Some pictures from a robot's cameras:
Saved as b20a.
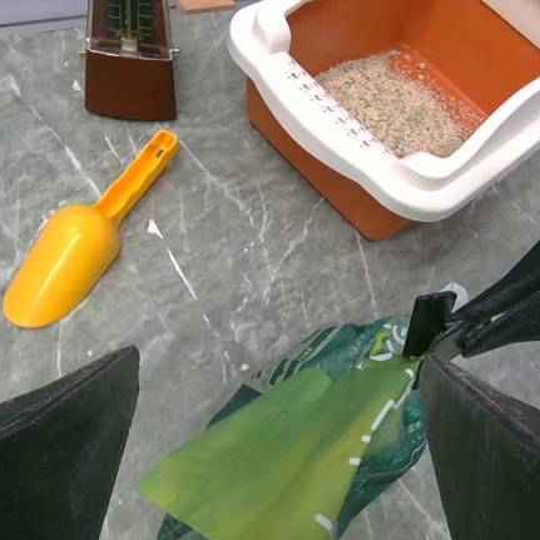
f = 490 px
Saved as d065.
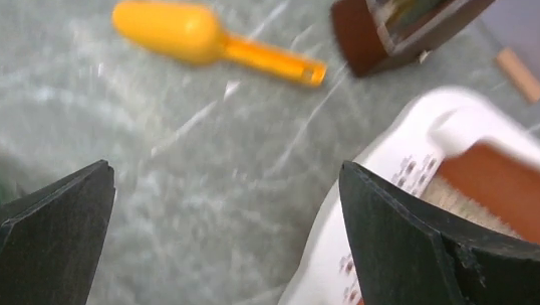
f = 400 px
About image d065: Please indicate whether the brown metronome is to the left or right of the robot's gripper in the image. right
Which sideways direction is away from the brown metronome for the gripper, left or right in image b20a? right
